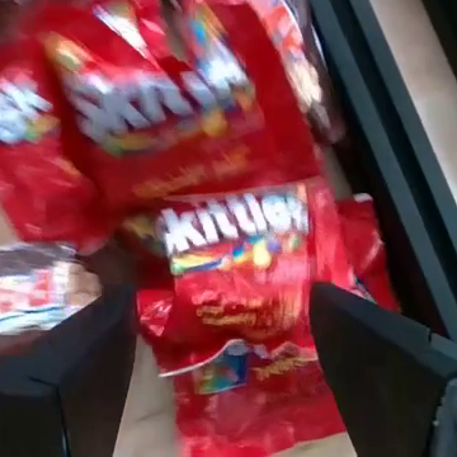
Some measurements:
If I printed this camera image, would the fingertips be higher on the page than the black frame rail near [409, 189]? no
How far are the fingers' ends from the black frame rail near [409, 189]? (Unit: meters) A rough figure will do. 0.07 meters
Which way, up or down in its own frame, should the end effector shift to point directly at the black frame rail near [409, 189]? up
